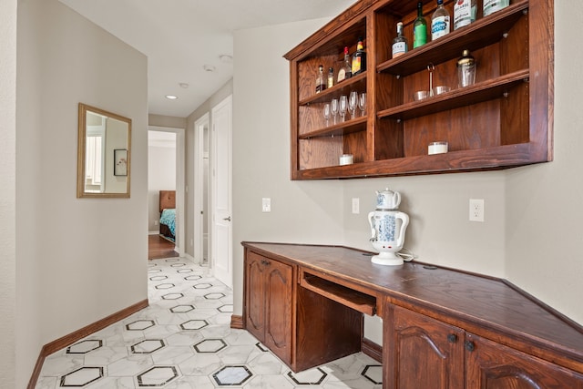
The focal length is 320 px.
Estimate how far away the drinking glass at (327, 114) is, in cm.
236.1
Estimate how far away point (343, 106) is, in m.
2.225
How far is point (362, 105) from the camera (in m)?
2.059
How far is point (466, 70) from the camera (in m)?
1.553
